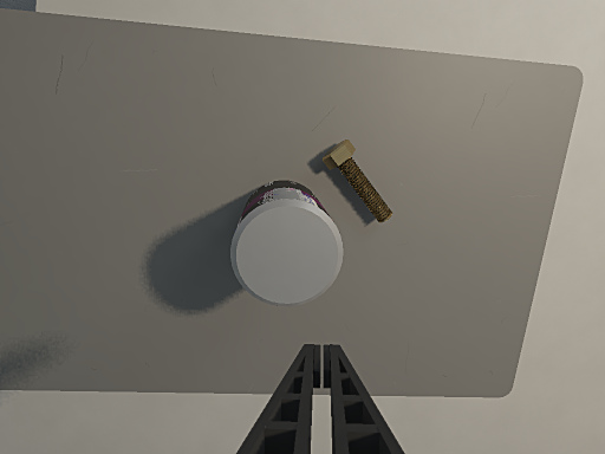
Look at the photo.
The 3D distance between the can located at (286, 245) and the bolt located at (357, 179) comes to 11.6 cm.
Relative to the camera, the can located at (286, 245) sits at a depth of 24.3 cm.
The depth at the bolt located at (357, 179) is 32.8 cm.
